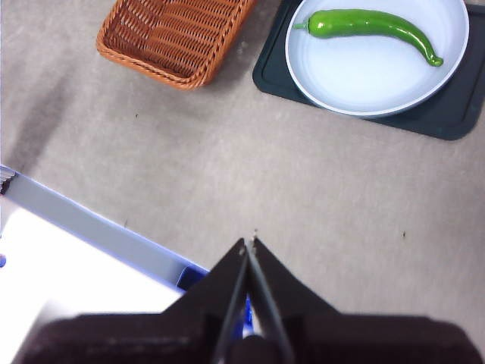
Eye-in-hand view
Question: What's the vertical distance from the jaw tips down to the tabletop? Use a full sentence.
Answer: The tool tip's height over the tabletop is 27.8 centimeters.

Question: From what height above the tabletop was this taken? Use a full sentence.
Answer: The camera is 40.0 centimeters above the tabletop.

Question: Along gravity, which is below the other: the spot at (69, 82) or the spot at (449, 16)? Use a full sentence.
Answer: Of the spot at (69, 82) and the spot at (449, 16), the spot at (69, 82) is lower.

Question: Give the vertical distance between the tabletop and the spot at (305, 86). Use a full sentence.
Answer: Relative to the tabletop, the height of the spot at (305, 86) is 1.7 centimeters.

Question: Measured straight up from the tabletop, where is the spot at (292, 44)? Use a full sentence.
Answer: The spot at (292, 44) is 2.3 centimeters above the tabletop.

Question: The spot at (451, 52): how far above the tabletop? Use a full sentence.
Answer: Measured up from the tabletop, the spot at (451, 52) is at 2.3 centimeters.

